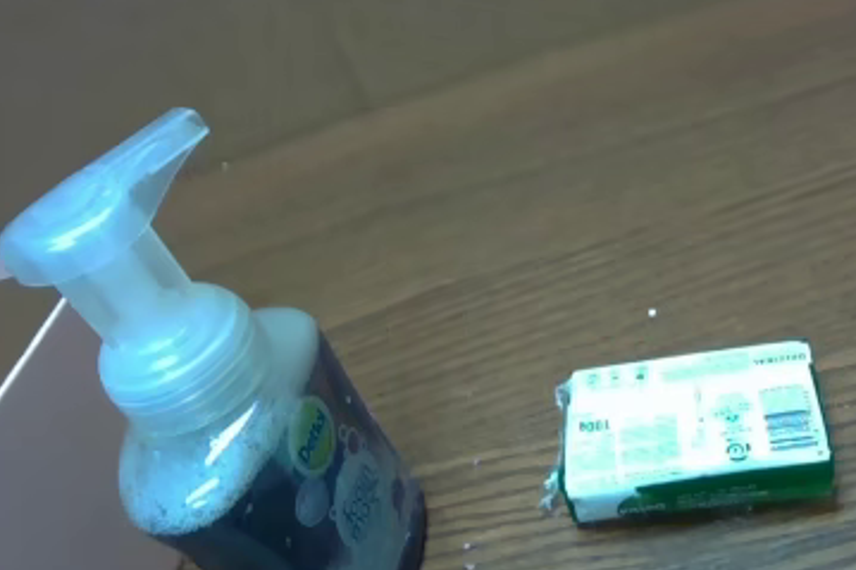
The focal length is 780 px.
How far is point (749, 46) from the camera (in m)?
0.491
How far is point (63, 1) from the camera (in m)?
0.522
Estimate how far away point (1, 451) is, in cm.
23.8
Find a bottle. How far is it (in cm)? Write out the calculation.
Pixel: (270, 487)
Edge pixels: (120, 476), (331, 351)
Span in pixels = sqrt((331 - 120)^2 + (476 - 351)^2) = 245 px
Actual span ≈ 6.7 cm
Depth = focal length * actual span / span in pixels = 780 * 6.7 / 245 = 21.3 cm
